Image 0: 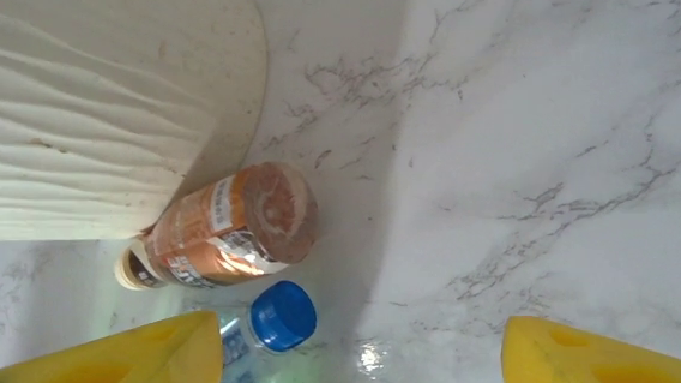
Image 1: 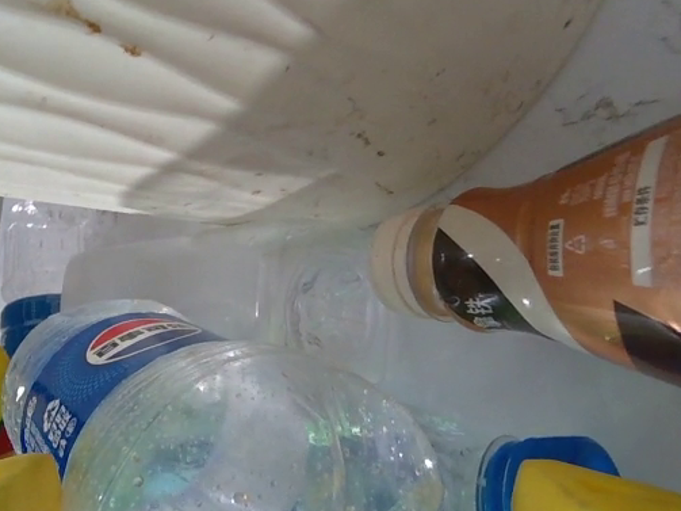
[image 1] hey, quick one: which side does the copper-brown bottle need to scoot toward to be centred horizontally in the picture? Left
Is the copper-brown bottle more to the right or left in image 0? Left
